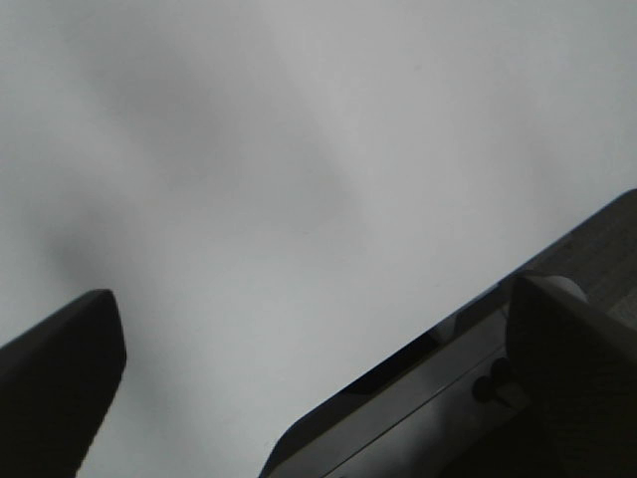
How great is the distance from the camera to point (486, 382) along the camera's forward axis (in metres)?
0.573

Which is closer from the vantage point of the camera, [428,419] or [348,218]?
[348,218]

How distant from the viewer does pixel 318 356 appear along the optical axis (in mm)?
298

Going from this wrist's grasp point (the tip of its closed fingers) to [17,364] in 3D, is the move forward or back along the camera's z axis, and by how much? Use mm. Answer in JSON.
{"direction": "back", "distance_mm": 37}

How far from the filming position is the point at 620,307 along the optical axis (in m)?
1.279

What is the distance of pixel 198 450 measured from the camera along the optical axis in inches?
10.95

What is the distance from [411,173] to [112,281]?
0.184 meters

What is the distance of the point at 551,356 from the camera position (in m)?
0.104

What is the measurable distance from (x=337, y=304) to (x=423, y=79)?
15.0 centimetres

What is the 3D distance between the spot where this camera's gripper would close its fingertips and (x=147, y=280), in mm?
166

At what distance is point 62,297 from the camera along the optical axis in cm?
24.8

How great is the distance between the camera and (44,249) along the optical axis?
0.799 ft

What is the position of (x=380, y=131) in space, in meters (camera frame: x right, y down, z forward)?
(0.039, -0.052, 0.300)

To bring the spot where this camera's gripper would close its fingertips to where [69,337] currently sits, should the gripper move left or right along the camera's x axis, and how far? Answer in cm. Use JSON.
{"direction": "left", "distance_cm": 4.8}

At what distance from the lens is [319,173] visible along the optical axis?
0.289 meters

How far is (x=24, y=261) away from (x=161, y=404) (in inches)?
4.06

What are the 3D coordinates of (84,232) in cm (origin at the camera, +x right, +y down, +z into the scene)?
(-11.7, 0.8, 24.9)

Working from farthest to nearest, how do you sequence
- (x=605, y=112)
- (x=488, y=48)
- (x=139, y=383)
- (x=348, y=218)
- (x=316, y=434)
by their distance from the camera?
1. (x=316, y=434)
2. (x=605, y=112)
3. (x=488, y=48)
4. (x=348, y=218)
5. (x=139, y=383)

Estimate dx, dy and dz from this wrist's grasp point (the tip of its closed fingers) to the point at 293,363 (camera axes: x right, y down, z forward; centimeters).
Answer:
(-1.4, 5.6, 17.2)

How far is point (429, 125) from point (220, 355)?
0.616 feet

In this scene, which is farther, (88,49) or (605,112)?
(605,112)

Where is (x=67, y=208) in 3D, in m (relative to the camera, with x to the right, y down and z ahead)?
(-0.124, -0.004, 0.245)

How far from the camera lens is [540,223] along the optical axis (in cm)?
35.0

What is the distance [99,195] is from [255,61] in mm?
109

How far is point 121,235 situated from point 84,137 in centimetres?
5.2

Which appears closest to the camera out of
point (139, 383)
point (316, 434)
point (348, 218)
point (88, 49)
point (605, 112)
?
point (88, 49)

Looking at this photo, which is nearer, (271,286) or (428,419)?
(271,286)
